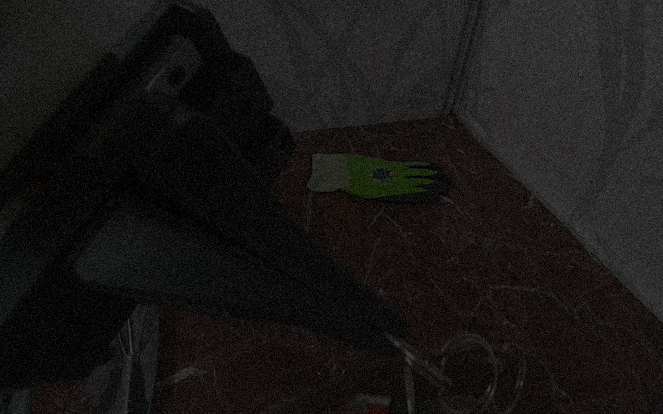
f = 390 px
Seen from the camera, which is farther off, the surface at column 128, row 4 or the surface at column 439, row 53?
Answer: the surface at column 439, row 53
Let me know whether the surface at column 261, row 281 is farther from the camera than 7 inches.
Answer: nope
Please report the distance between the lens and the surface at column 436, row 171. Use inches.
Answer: 26.3 inches
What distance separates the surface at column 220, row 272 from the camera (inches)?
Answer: 4.0 inches
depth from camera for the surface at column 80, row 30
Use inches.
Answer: 4.2 inches
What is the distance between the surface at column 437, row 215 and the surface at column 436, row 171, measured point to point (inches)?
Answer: 3.4 inches
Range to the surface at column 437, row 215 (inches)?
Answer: 24.5 inches
